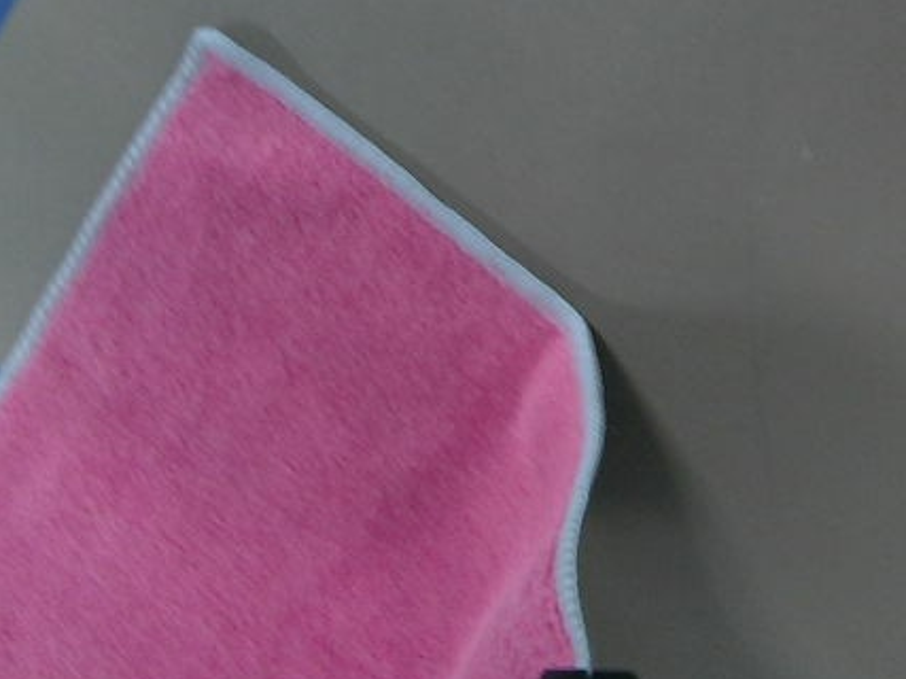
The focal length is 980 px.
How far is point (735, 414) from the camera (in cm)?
24.7
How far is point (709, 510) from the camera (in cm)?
25.1
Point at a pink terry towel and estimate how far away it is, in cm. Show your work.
Location: (276, 455)
Opposite edges: (23, 335), (586, 656)
Size in the image = √((586 - 23)² + (656 - 335)²) = 648 px
Real size ≈ 19.1 cm
Depth = focal length × real size / size in the image = 980 × 19.1 / 648 = 28.9 cm
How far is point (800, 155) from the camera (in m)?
0.23
